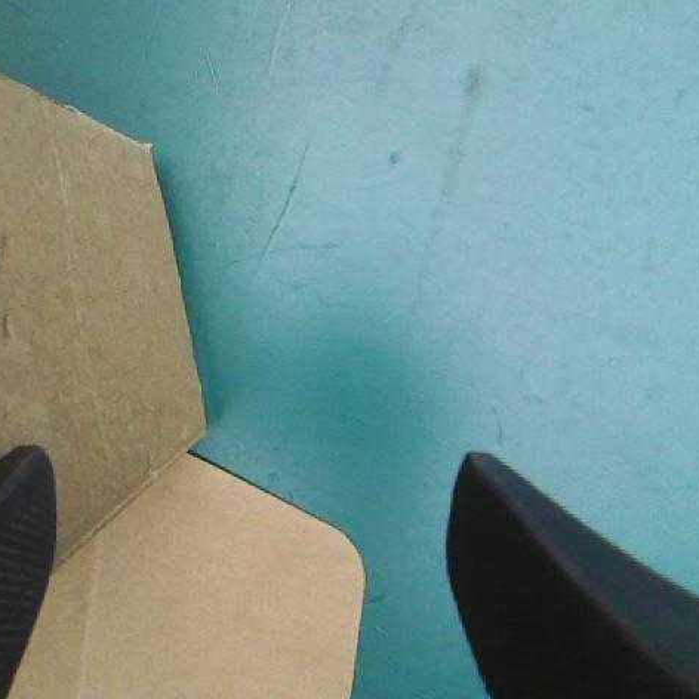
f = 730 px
- how far is the teal-green cover at [439, 211] off the gripper centerline, left or right?
[A] 2.6 inches right [B] 2.6 inches left
- A
- Ignoring left-right and up-down, how far ahead of the fingers along the tool axis is the teal-green cover at [439, 211]?
[A] 3.2 inches [B] 6.0 inches [C] 11.2 inches
- B
